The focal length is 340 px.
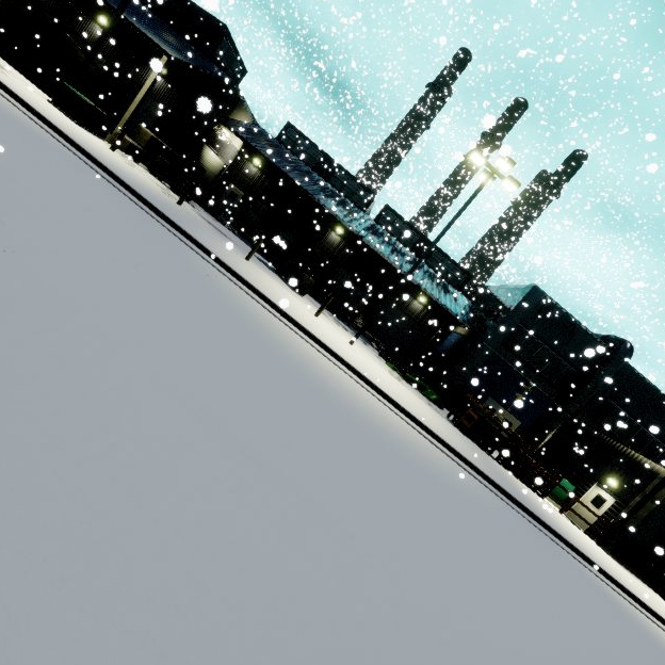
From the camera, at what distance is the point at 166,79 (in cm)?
2340

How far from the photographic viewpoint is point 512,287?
85.2 feet

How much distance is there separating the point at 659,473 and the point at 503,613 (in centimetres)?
1878

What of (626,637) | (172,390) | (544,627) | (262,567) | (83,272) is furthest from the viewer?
(626,637)

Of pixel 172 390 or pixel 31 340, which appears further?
pixel 172 390

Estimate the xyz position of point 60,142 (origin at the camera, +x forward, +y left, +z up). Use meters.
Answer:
(10.33, 8.30, 5.80)

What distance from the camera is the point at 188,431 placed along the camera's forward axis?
3.29 metres

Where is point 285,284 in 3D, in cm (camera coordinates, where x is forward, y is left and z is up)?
(1993, 277, 284)

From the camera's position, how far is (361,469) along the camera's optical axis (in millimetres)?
5397

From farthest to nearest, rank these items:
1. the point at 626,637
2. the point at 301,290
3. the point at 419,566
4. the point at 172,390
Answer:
the point at 301,290 → the point at 626,637 → the point at 419,566 → the point at 172,390

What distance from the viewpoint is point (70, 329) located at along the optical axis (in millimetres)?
3349

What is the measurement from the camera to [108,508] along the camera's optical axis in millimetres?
2141

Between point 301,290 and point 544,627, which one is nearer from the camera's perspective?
point 544,627

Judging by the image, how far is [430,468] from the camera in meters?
8.30

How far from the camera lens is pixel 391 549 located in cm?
404

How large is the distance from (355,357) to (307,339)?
124 inches

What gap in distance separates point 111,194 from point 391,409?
33.7ft

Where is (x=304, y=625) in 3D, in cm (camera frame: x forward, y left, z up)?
(242, 20, -207)

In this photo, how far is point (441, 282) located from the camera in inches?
1138

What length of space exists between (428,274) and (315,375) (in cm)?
2254

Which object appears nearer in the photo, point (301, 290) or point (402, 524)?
point (402, 524)

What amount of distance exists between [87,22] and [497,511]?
36.3m

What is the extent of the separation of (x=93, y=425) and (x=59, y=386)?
1.47ft
